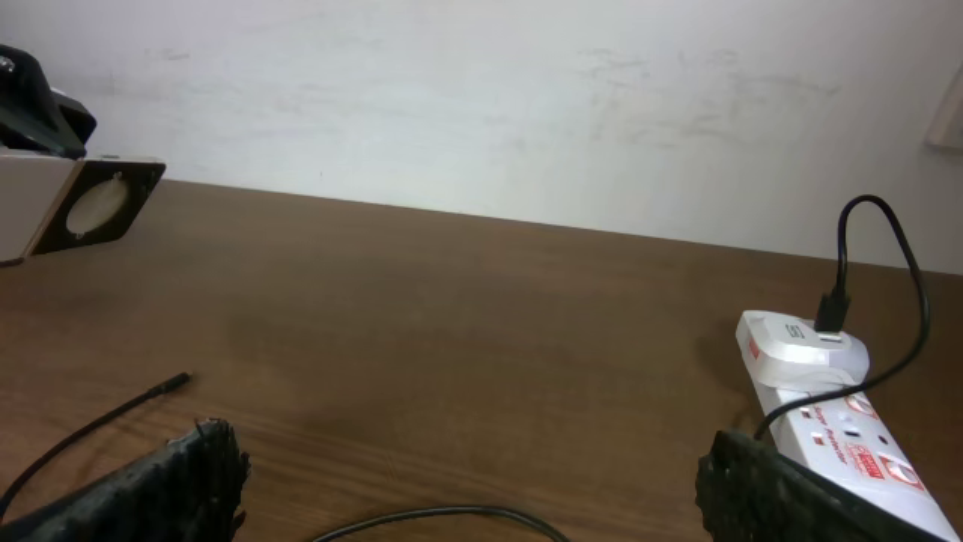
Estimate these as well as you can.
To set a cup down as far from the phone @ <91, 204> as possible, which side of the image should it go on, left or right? right
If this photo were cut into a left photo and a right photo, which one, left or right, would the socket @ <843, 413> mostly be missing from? left
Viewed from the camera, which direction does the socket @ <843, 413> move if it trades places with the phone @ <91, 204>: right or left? left
